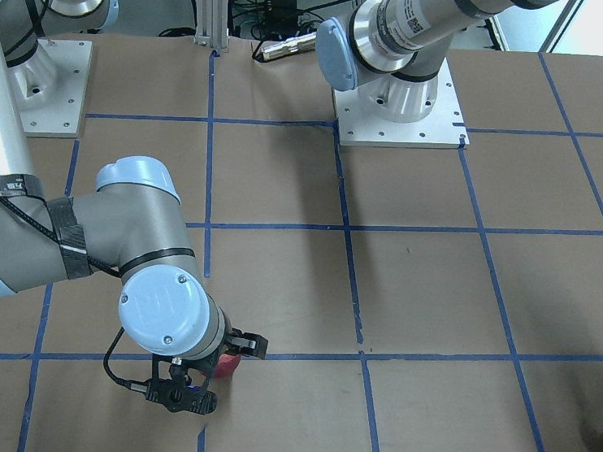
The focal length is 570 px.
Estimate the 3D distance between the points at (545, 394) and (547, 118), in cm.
60.0
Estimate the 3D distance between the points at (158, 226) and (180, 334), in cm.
10.9
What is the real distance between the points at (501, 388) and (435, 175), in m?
0.408
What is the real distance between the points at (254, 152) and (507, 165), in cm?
48.0
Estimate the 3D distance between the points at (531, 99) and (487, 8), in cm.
56.4
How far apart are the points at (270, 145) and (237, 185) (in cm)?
11.2
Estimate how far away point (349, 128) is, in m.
1.082
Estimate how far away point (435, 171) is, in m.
1.054
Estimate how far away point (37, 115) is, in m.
1.059
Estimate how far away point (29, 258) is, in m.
0.513
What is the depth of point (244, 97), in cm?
113.1
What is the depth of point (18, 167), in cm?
52.6
